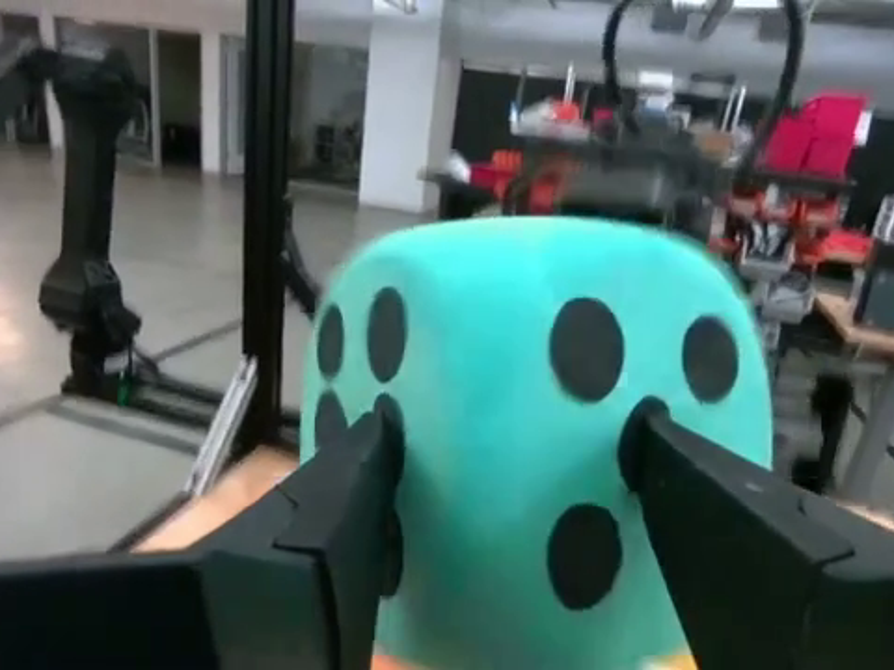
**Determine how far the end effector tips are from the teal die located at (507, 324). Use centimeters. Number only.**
2.6

